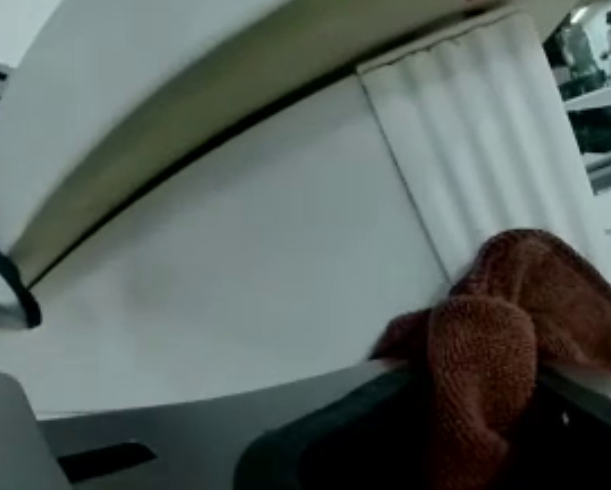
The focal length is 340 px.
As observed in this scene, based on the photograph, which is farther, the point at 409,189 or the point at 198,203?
the point at 198,203

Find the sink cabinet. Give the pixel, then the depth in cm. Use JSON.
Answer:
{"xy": [225, 257], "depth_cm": 13.6}

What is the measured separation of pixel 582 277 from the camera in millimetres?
79

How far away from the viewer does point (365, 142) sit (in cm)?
9.7

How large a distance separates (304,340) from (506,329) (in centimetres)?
7.7

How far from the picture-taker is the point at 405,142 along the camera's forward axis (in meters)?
0.090

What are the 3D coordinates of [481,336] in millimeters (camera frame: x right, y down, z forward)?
(45, 26, 83)

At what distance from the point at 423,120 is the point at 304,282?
0.224 ft

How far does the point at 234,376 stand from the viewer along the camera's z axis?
0.531 feet

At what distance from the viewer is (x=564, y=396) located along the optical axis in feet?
0.213

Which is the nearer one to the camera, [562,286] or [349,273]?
[562,286]

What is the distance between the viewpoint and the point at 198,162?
0.417ft

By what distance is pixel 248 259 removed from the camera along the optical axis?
13.2cm

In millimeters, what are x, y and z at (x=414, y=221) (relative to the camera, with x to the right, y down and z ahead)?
(32, -7, 98)

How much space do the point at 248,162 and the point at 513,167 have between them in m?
0.084

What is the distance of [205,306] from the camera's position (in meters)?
0.152

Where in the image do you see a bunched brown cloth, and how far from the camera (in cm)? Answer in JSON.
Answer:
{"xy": [493, 324], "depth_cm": 8.3}

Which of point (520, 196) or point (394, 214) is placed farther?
point (394, 214)

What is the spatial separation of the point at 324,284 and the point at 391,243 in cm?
2.9
